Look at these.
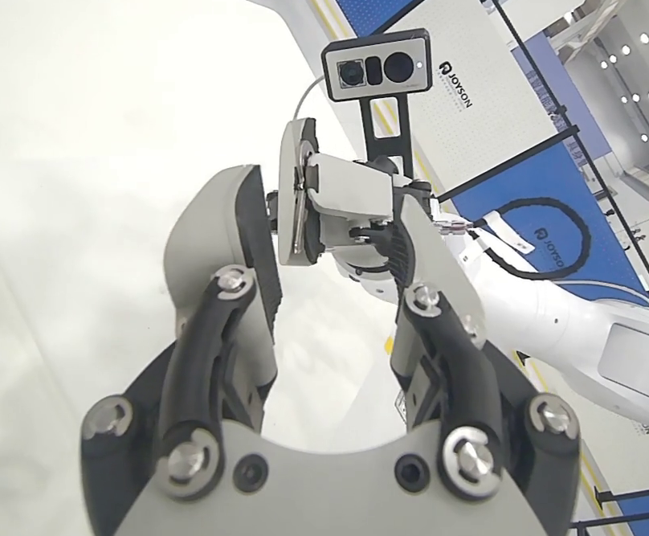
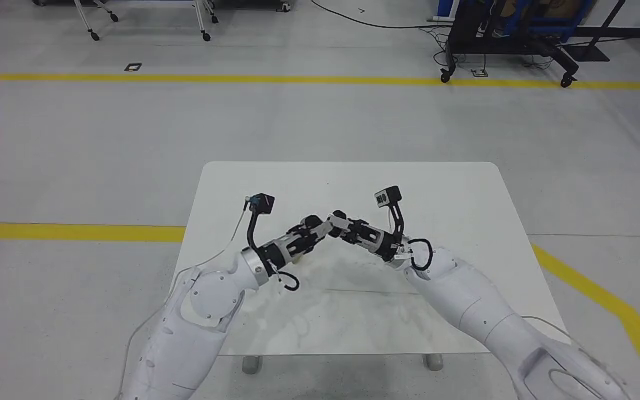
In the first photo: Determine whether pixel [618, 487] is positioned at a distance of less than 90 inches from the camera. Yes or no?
no
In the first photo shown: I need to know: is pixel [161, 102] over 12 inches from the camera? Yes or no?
yes
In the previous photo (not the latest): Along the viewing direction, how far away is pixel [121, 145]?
13.3 inches
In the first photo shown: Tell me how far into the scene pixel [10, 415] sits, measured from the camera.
9.1 inches
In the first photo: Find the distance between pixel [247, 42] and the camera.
22.0 inches
